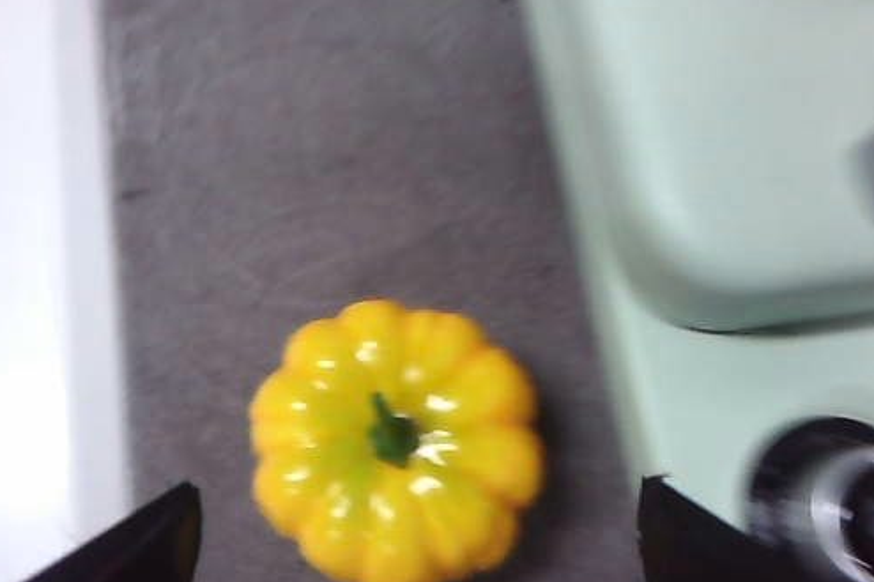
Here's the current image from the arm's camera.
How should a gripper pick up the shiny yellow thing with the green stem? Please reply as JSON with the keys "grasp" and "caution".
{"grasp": "close the fingers gently around opposite sides of the rounded body", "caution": "the glossy surface may be slippery, and the little stem should not be used for lifting"}
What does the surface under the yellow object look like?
It is a flat, dull grey-brown surface with a slightly mottled texture.
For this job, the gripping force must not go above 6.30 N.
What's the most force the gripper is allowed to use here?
The gripper may use at most 6.30 N of force.
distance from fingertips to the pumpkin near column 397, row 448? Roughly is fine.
around 0.08 m
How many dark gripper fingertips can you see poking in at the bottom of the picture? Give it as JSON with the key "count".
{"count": 2}
